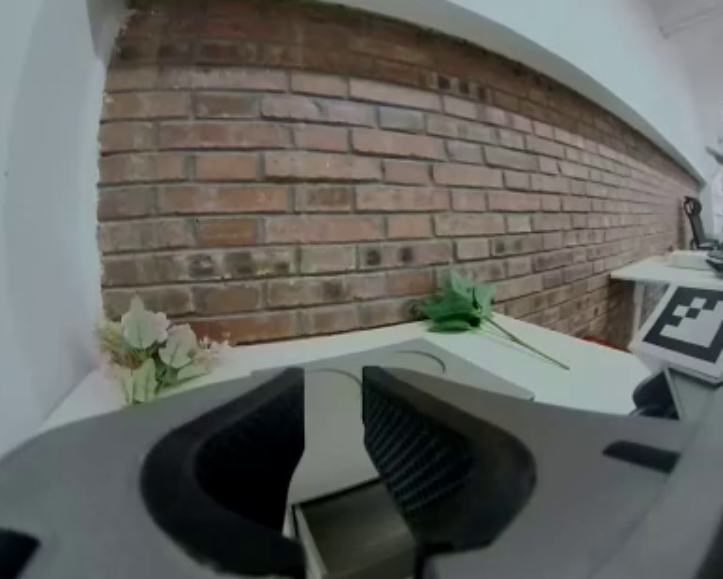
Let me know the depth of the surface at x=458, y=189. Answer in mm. about 624 mm
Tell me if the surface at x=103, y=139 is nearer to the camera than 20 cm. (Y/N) N
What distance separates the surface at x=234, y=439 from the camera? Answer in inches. about 2.7 in
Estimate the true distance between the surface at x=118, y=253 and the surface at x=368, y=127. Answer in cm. about 53.3 cm
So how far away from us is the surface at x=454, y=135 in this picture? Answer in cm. about 59.7 cm
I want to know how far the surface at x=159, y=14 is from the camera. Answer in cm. about 29.1 cm
